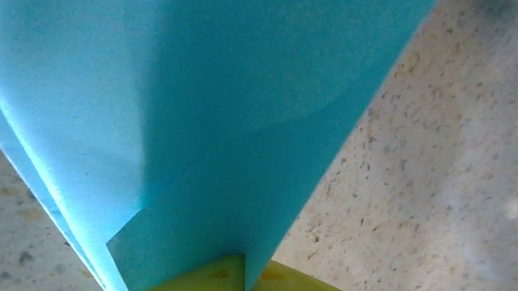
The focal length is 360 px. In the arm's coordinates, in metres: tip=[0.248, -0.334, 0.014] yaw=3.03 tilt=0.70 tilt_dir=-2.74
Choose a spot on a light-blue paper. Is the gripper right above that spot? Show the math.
Light-blue paper: at (172, 75)
Going straight down, the gripper lands at: (236, 271)
Offset right in the picture: about -0.018 m
Offset up in the picture: about 0.051 m
Picture right, in the arm's axes = (cos(yaw), sin(yaw)) = (cos(3.03), sin(3.03)) = (-0.994, 0.111)
Picture up, in the arm's axes = (-sin(yaw), cos(yaw)) = (-0.111, -0.994)
Move = offset right * picture right + offset up * picture up = -0.018 * (-0.994, 0.111) + 0.051 * (-0.111, -0.994) = (0.012, -0.053) m
Goal = tip + move = (0.248, -0.334) + (0.012, -0.053) = (0.260, -0.387) m
Distance to move = sqrt(0.012^2 + (-0.053)^2) = 0.054 m
Lined up (within 0.02 m)? 0.054 >= 0.02, so no
